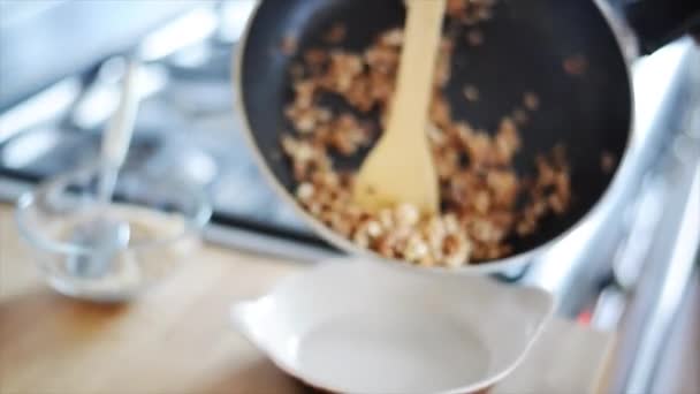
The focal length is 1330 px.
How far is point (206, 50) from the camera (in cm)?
128.3
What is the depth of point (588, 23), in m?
0.82
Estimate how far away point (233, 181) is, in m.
1.06
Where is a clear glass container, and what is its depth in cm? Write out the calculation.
Position in the image: (131, 209)
Edge pixels: (23, 236), (207, 220)
Size in the image = √((207 − 23)² + (236 − 220)²) = 185 px
Physical size ≈ 13.5 cm
Depth = focal length × physical size / size in the image = 1330 × 13.5 / 185 = 97.1 cm
